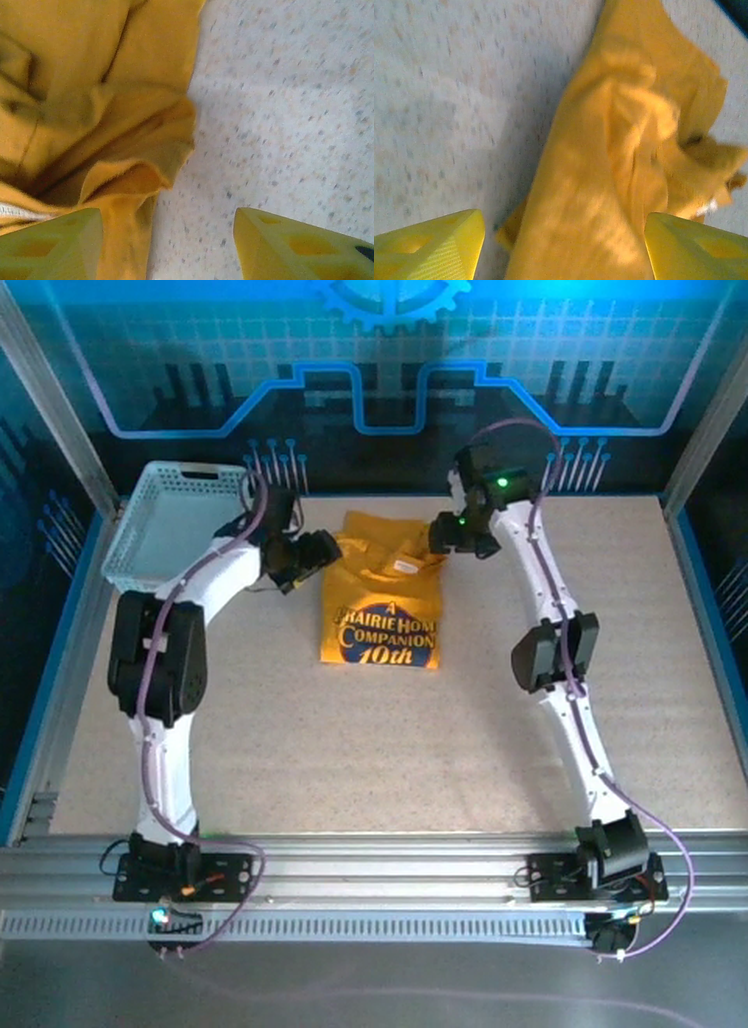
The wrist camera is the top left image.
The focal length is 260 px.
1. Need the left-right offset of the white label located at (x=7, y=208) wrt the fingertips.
7.9 cm left to line up with the white label located at (x=7, y=208).
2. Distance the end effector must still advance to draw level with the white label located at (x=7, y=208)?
Looks like 2.7 cm.
